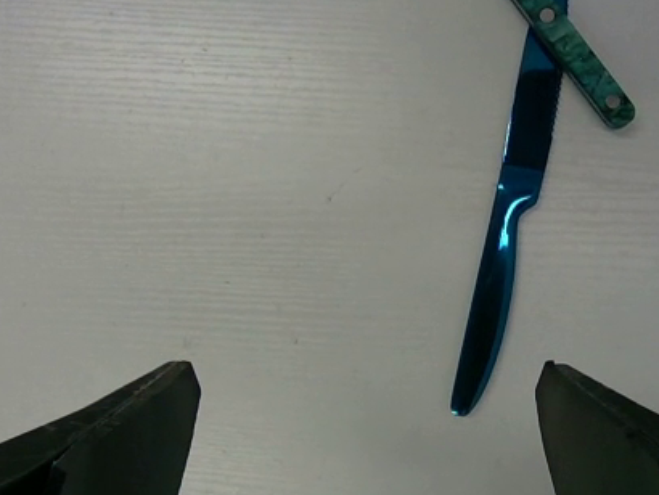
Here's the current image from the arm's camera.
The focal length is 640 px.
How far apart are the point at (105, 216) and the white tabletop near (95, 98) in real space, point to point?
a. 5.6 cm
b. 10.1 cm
a
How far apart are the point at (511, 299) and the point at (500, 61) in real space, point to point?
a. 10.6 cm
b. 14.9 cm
a
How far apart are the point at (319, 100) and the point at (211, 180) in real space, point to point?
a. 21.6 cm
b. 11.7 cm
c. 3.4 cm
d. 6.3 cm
d
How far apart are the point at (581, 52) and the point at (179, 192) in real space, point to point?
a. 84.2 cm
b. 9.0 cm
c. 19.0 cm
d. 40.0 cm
c
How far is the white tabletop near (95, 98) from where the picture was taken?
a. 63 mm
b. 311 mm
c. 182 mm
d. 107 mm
b
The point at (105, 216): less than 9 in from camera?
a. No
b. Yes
a
